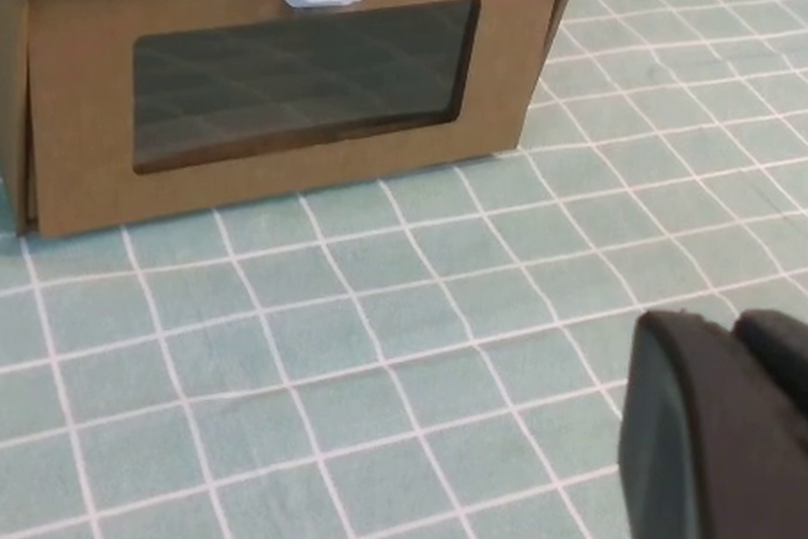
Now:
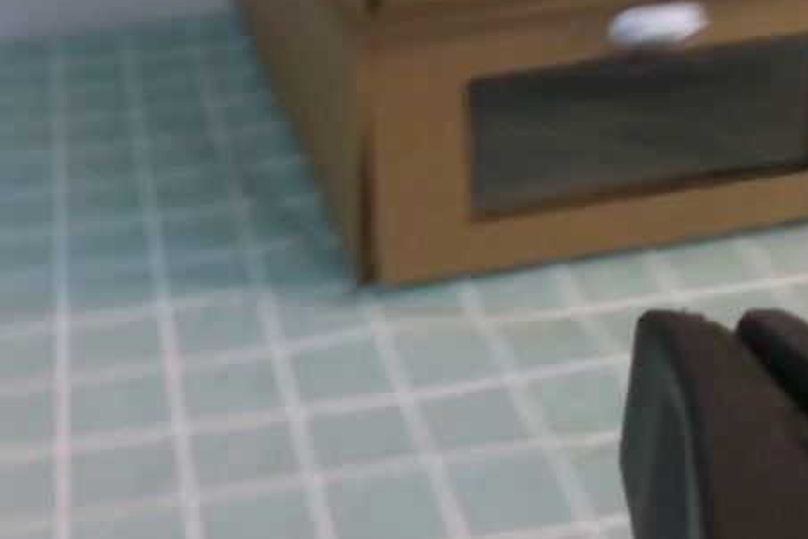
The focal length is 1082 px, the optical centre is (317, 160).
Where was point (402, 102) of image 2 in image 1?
[59, 64]
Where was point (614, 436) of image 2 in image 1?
[249, 392]
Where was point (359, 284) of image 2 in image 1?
[19, 236]
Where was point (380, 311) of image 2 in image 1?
[36, 268]
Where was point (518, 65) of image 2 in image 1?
[182, 29]
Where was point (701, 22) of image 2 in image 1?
out of view
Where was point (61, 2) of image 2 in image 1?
out of view
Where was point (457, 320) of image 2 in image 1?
[119, 274]
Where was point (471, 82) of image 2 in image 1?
[139, 42]
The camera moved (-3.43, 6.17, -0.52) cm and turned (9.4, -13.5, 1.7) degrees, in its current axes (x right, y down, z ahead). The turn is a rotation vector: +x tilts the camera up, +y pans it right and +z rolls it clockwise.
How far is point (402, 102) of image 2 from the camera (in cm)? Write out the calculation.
In image 1: (59, 64)
Lens distortion: small
Corrected for the turn = (59, 64) rotated by (-9.4, 13.5, -1.7) degrees = (319, 247)
Shift in y = 247 - 102 = 145 px
Pixels from centre = 247 - 160 = 87 px
Depth = (focal length · move down - pixels from centre · move ahead) / shift = (1082 · 6.17 - 87 · (-0.52)) / 145 = (6675.94 - (-45.24)) / 145 = 6721.18 / 145 = 46.4 cm
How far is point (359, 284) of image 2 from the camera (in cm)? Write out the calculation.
In image 1: (19, 236)
Lens distortion: small
Corrected for the turn = (19, 236) rotated by (-9.4, 13.5, -1.7) degrees = (283, 418)
Shift in y = 418 - 284 = 134 px
Pixels from centre = 418 - 160 = 258 px
Depth = (focal length · move down - pixels from centre · move ahead) / shift = (1082 · 6.17 - 258 · (-0.52)) / 134 = (6675.94 - (-134.16)) / 134 = 6810.1 / 134 = 50.8 cm
